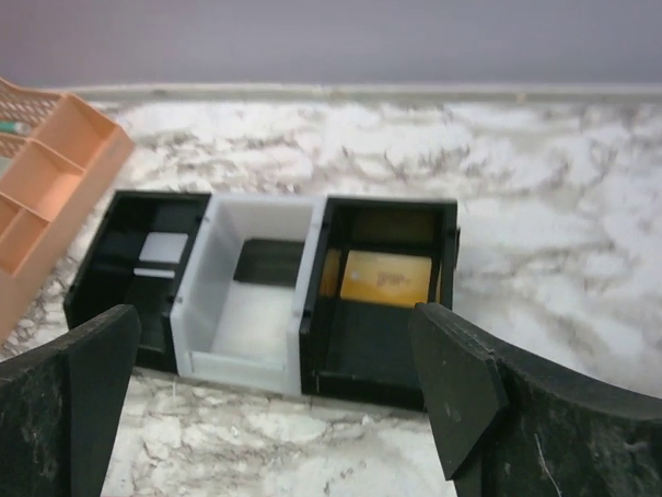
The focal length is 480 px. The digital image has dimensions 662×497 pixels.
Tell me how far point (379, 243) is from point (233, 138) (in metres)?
0.27

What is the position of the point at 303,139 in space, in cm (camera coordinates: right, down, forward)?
(-3.7, -14.0, 61.1)

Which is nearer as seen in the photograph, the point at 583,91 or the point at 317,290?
the point at 317,290

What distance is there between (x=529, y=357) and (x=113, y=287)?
48.7cm

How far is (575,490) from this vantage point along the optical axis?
6.8cm

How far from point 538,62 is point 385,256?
0.31 metres

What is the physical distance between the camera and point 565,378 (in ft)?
0.29

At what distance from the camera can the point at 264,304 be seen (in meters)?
0.50

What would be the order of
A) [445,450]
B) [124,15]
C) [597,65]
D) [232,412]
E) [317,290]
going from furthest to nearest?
1. [124,15]
2. [597,65]
3. [232,412]
4. [317,290]
5. [445,450]

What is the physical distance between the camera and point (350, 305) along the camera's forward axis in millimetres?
479

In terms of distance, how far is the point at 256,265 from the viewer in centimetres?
51.6

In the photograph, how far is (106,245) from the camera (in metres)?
0.49

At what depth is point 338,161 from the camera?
58.3cm

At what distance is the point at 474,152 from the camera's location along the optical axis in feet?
1.83

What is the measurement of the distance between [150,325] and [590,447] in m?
0.49

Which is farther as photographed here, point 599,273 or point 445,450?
point 599,273

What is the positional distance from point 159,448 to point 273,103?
0.46 metres

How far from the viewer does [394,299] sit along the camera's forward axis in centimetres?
47.6

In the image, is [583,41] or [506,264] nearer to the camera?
[506,264]

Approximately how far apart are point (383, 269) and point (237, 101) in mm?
347

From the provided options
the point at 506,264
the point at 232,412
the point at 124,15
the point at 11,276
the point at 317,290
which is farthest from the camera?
the point at 124,15

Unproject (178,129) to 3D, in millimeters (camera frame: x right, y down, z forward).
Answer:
(-217, -169, 662)

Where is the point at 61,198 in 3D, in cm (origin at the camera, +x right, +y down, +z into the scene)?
(-35.2, -6.5, 59.3)
